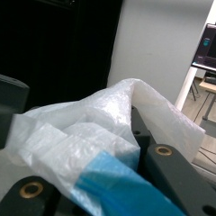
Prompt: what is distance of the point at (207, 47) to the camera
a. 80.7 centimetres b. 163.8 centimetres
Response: b

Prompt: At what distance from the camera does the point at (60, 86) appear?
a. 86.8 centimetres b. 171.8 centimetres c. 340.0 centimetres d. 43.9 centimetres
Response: b

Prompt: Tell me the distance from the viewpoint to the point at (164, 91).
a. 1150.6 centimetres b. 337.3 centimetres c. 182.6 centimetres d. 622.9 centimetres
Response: c

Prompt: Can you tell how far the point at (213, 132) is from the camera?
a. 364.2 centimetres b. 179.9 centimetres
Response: b

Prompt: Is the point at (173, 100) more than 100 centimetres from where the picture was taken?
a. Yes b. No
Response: a

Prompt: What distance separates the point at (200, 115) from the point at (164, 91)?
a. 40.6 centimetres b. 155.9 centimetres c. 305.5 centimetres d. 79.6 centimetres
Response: b

